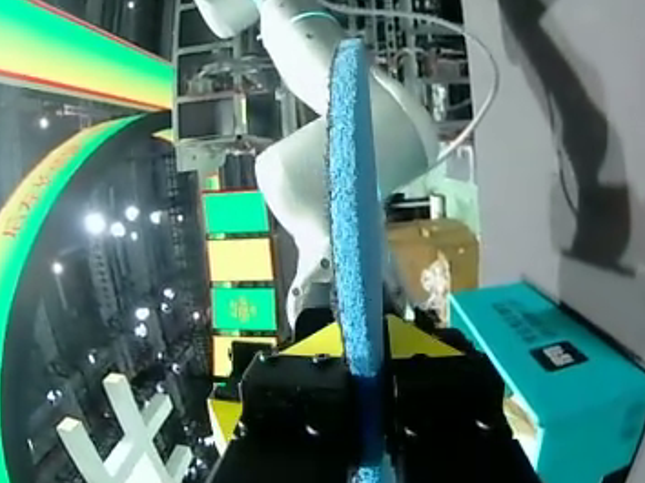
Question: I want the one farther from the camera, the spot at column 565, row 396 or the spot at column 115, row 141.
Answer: The spot at column 115, row 141

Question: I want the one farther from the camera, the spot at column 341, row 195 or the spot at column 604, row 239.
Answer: The spot at column 604, row 239

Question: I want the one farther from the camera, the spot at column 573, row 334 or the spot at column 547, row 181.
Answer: The spot at column 547, row 181

